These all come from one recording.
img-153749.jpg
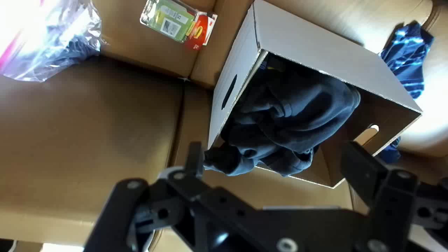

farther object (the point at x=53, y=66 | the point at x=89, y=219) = point at x=53, y=66
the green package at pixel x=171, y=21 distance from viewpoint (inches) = 25.5
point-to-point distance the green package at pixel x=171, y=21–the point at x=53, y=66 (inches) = 12.1
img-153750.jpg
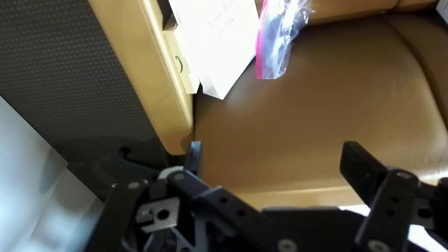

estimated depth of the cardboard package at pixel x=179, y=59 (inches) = 21.1
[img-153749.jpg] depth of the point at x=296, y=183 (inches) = 28.3
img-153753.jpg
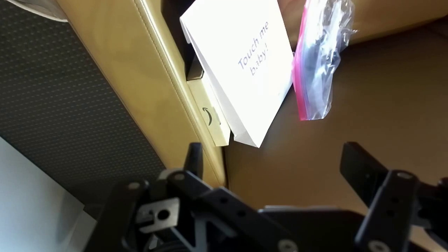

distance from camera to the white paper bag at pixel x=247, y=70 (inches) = 17.9
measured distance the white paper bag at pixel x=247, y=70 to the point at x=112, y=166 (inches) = 54.5
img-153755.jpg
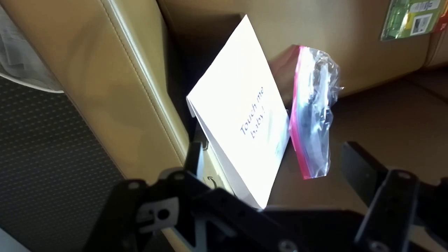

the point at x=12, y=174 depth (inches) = 47.1
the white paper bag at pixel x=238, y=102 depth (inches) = 17.0
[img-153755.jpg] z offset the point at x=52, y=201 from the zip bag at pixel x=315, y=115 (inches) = 30.3
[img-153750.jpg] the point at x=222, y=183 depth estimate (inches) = 23.9
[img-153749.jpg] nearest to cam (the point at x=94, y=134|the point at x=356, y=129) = point at x=94, y=134
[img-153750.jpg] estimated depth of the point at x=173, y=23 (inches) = 19.5
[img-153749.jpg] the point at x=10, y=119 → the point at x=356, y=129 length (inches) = 32.3
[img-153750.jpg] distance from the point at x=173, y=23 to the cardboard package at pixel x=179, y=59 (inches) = 2.8
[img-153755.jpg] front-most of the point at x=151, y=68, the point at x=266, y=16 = point at x=151, y=68
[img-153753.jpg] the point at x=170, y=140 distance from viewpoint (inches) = 17.4
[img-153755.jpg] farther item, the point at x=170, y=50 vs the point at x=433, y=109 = point at x=433, y=109
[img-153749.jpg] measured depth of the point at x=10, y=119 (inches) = 21.5
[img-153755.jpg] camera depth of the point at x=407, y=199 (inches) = 3.7
